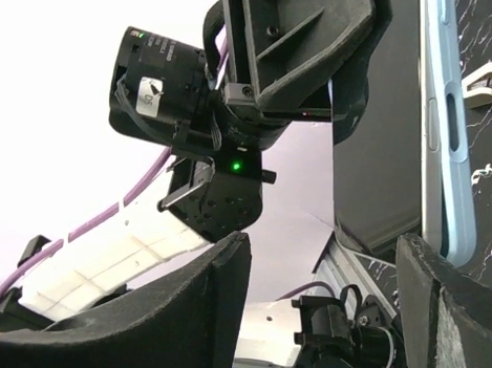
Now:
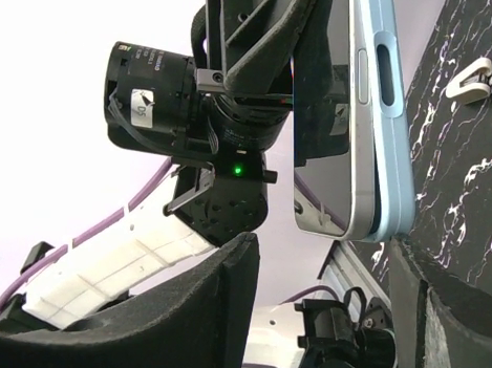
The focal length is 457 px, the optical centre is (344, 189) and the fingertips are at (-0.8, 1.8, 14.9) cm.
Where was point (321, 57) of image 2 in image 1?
[358, 78]
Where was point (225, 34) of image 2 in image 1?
[255, 48]
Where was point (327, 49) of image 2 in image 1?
[366, 72]
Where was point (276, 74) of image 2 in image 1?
[311, 93]
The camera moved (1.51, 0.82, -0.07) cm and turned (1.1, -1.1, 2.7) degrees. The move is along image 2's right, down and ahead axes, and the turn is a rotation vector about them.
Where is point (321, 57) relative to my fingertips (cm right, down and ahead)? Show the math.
Match in image 1: (358, 78)
Lens distortion: small
With the camera's turn undone = (358, 78) rotated by (-1.1, 1.1, -2.7) degrees = (362, 86)
Shift in x = 362 − 321 = 41 px
Pixels from centre = 362 − 344 = 18 px
Depth = (focal length × move right − pixels from centre × move ahead) / shift = (457 × 1.51 − 18 × (-0.07)) / 41 = (690.07 − (-1.26)) / 41 = 691.33 / 41 = 16.9 cm
Right of the camera = (x − centre x) × depth / focal length = (321 − 344) × 16.9 / 457 = -0.9 cm
Down from the camera = (y − centre y) × depth / focal length = (57 − 189) × 16.9 / 457 = -4.9 cm
From the fingertips = (right, down, depth) − fingertips = (-0.9, -4.9, 16.9) − (-0.8, 1.8, 14.9) = (-0.1, -6.7, 2.0) cm
Is that point where the fingertips would close? no
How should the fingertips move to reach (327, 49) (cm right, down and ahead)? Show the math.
Match in image 1: (366, 72)
Lens distortion: small
With the camera's turn undone = (366, 72) rotated by (-1.1, 1.1, -2.7) degrees = (369, 80)
Shift in x = 369 − 327 = 42 px
Pixels from centre = 369 − 344 = 25 px
Depth = (focal length × move right − pixels from centre × move ahead) / shift = (457 × 1.51 − 25 × (-0.07)) / 42 = (690.07 − (-1.75)) / 42 = 691.82 / 42 = 16.5 cm
Right of the camera = (x − centre x) × depth / focal length = (327 − 344) × 16.5 / 457 = -0.6 cm
Down from the camera = (y − centre y) × depth / focal length = (49 − 189) × 16.5 / 457 = -5.1 cm
From the fingertips = (right, down, depth) − fingertips = (-0.6, -5.1, 16.5) − (-0.8, 1.8, 14.9) = (0.2, -6.9, 1.6) cm
Is that point where the fingertips would close? no
